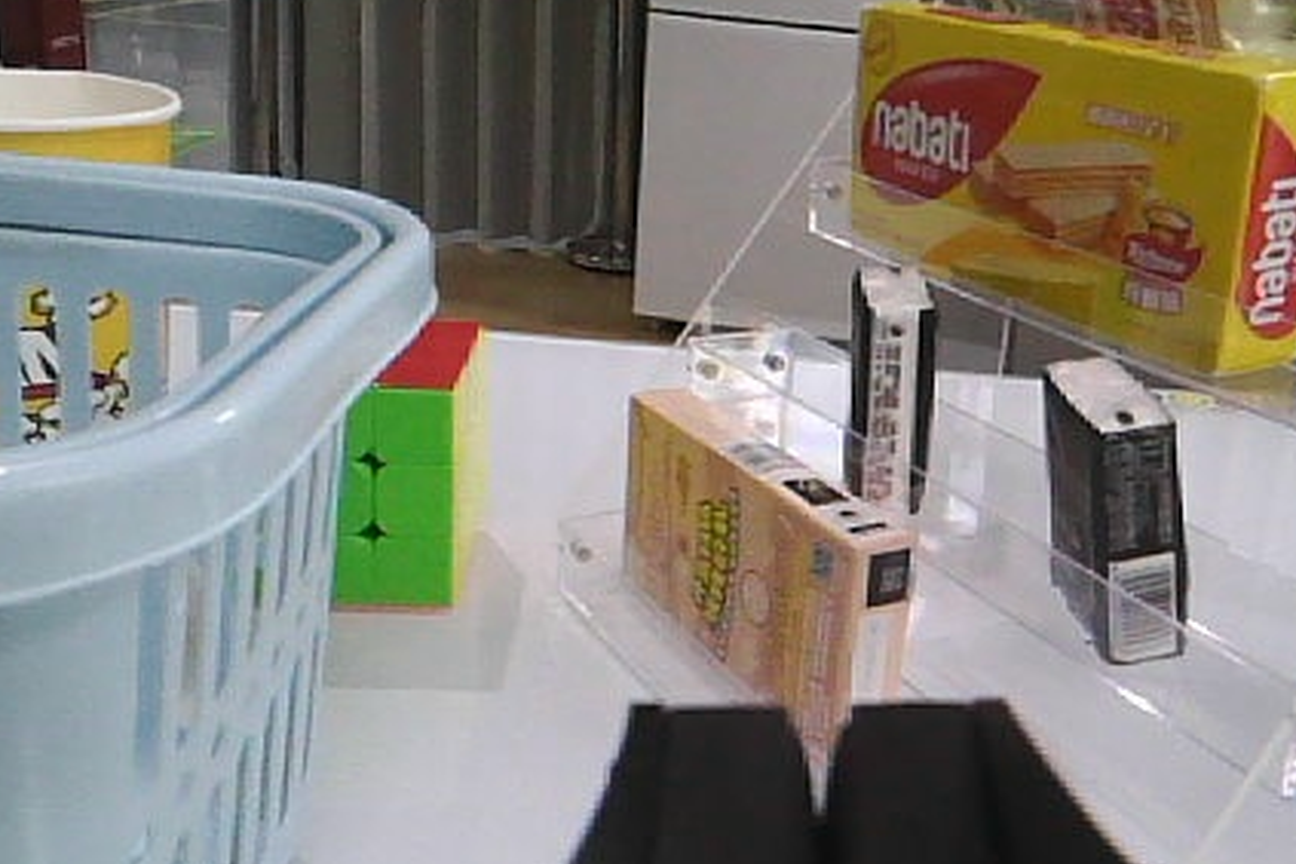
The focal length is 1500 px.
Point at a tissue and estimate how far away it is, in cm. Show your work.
Location: (1110, 500)
Edges: (1109, 358), (1123, 661)
Apparent span = sqrt((1123 - 1109)^2 + (661 - 358)^2) = 303 px
True span ≈ 8.5 cm
Depth = focal length * true span / apparent span = 1500 * 8.5 / 303 = 42.1 cm
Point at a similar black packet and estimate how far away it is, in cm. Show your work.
Location: (890, 390)
Edges: (850, 388), (932, 392)
Apparent span = sqrt((932 - 850)^2 + (392 - 388)^2) = 82 px
True span ≈ 2.8 cm
Depth = focal length * true span / apparent span = 1500 * 2.8 / 82 = 51.2 cm
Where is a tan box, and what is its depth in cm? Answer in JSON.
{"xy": [742, 568], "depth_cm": 51.3}
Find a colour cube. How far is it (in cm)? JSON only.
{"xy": [405, 461], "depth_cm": 55.4}
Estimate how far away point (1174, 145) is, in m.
0.450
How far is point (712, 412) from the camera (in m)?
0.563
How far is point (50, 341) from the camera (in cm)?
41.5
